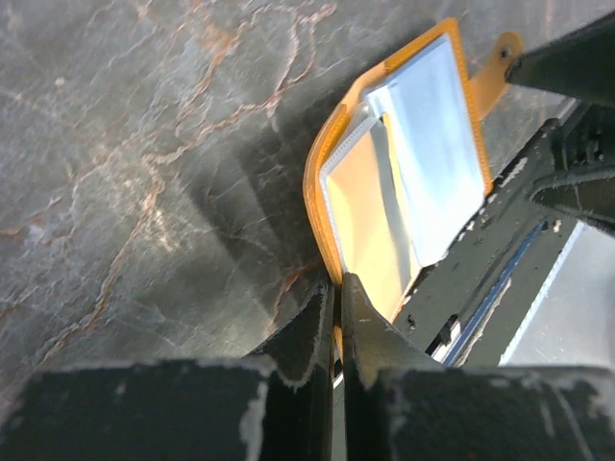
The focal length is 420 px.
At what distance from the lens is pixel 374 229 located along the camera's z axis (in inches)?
6.20

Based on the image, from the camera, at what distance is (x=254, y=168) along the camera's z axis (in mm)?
150

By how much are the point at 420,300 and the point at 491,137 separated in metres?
0.122

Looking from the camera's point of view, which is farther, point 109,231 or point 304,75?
point 304,75

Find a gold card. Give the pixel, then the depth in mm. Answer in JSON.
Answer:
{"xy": [362, 221], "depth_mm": 149}

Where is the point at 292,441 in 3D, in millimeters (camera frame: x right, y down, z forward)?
(-2, 25, 49)

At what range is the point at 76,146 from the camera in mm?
114

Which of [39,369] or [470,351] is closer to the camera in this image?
[39,369]

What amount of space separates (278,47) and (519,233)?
0.240 m

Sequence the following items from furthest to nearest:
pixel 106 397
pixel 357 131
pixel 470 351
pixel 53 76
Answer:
pixel 470 351 → pixel 357 131 → pixel 53 76 → pixel 106 397

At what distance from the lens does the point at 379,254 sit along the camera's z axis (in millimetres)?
164

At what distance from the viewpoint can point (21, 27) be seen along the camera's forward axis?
105 mm

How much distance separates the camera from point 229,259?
147mm

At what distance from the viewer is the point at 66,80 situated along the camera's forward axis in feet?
0.368

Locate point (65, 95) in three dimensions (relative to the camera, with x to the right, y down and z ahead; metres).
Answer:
(-0.062, -0.035, 0.112)

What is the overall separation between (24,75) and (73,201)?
0.032 m

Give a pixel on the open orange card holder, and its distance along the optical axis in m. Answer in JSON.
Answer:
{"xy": [430, 134], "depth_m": 0.184}

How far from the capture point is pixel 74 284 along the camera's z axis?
117 millimetres

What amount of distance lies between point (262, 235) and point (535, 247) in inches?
10.25
